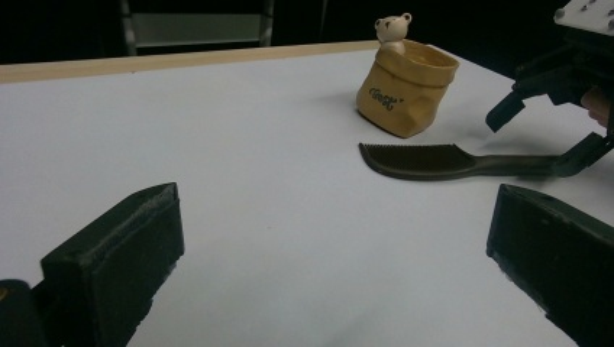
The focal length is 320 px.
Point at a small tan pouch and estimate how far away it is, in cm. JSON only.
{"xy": [403, 88], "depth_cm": 29.6}
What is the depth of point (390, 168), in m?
0.271
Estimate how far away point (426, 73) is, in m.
0.281
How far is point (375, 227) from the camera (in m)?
0.219
